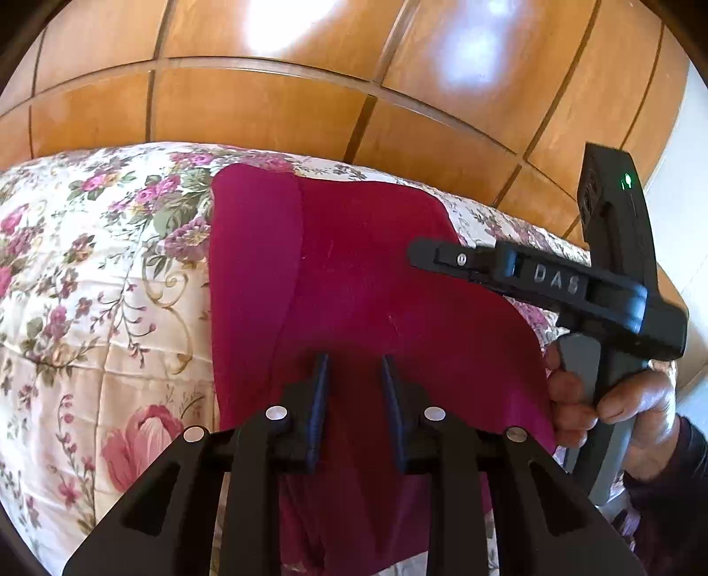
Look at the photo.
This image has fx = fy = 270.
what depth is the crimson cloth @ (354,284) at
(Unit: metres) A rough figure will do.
That's 0.16 metres.
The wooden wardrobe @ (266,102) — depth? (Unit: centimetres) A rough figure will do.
The depth is 35 centimetres.
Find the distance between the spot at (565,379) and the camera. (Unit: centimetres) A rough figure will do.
I'd estimate 12 centimetres.
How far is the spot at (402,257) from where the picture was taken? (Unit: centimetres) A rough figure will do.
Close to 18 centimetres.
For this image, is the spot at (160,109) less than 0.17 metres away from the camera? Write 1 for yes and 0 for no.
0
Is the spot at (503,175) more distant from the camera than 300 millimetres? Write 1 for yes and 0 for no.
1
